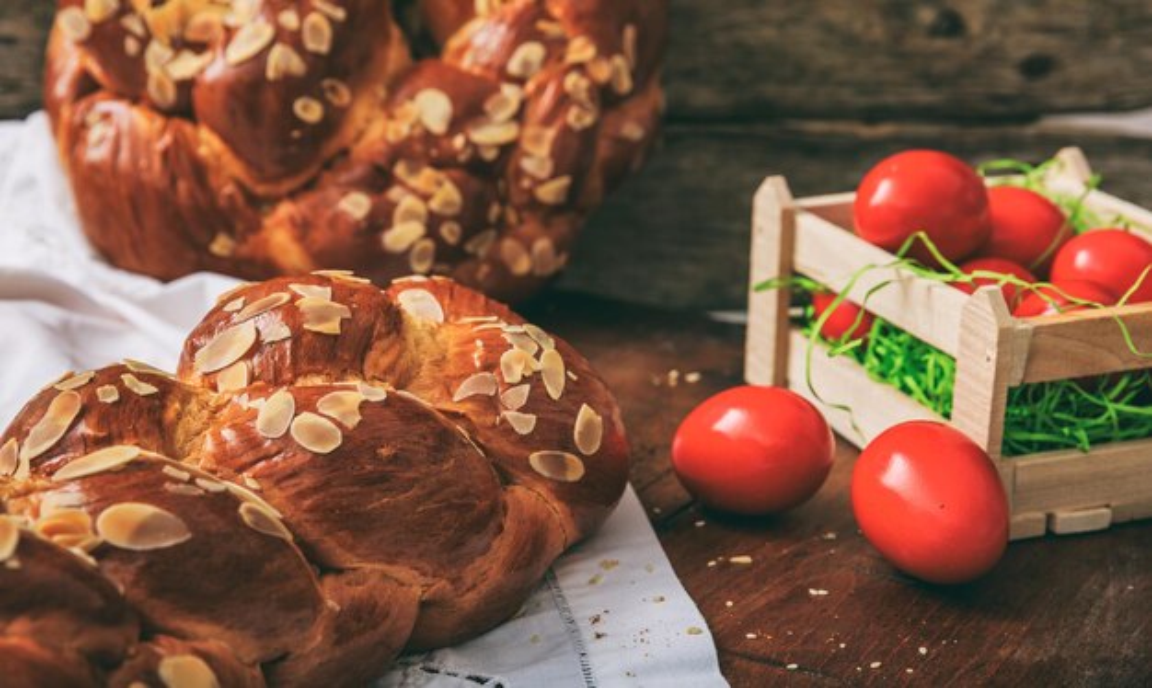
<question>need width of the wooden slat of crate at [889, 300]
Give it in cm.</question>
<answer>1.9 cm.</answer>
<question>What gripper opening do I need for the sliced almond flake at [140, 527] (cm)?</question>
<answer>1.2 cm.</answer>
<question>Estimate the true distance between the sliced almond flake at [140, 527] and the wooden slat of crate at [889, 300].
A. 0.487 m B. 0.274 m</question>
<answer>B. 0.274 m</answer>
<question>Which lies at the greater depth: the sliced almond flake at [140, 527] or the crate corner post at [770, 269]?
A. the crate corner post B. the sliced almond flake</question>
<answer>A. the crate corner post</answer>
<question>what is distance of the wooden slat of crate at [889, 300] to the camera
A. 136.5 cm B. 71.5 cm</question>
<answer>B. 71.5 cm</answer>
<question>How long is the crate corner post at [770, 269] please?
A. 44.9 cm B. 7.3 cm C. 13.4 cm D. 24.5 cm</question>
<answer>B. 7.3 cm</answer>
